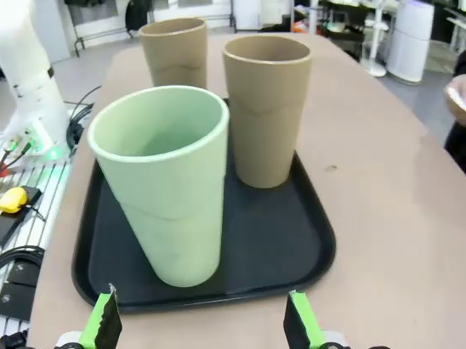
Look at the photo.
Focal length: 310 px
If the mint green cup at (x=158, y=140) must end up exactly halfway across the photo, which way does it travel, right or left?
Right.
If you reflected this image in a mirror held along its side edge, would the reflection show the mint green cup at (x=158, y=140) to the left or right of the tan cup at (x=268, y=67)?
Right.
